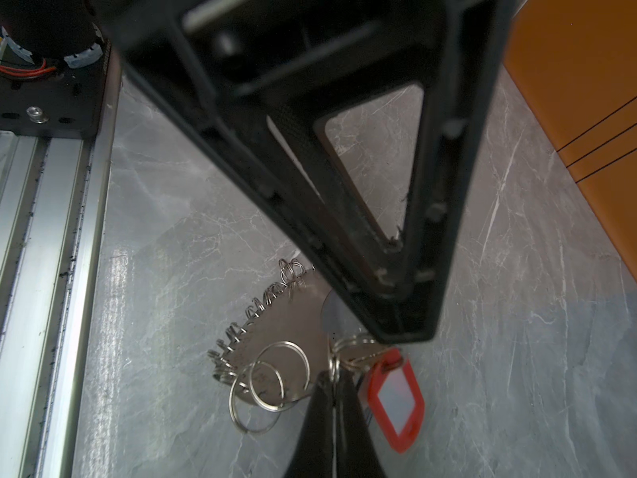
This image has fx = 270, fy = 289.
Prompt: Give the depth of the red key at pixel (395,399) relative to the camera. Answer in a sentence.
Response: The depth is 3.9 inches.

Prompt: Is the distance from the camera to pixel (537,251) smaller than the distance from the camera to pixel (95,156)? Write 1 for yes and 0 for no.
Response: 0

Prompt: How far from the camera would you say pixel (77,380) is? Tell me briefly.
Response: 7.3 inches from the camera.

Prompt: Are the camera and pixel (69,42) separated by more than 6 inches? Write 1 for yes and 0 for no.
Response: 1

